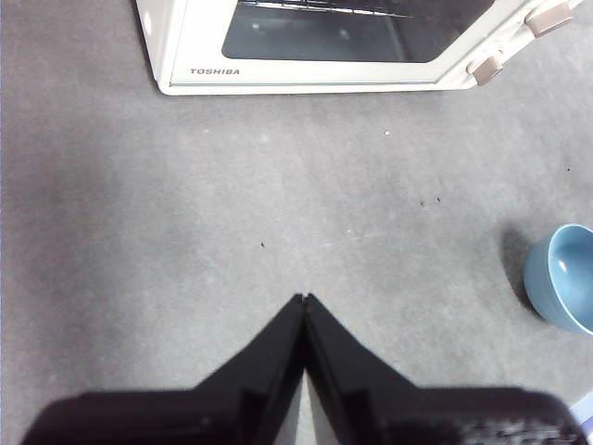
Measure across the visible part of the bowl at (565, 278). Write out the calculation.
Actual size ≈ 10.1 cm
Edge pixels: (557, 229), (557, 325)
Apparent size = 325 − 229 = 96 px
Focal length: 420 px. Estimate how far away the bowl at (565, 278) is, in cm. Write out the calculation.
Depth = focal length × actual size / apparent size = 420 × 10.1 / 96 = 44.2 cm
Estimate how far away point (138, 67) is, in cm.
37.4
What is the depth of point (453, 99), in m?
0.531
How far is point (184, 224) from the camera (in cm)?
34.8
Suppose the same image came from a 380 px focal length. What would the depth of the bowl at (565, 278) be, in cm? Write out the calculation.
Depth = focal length × actual size / apparent size = 380 × 10.1 / 96 = 40.0 cm
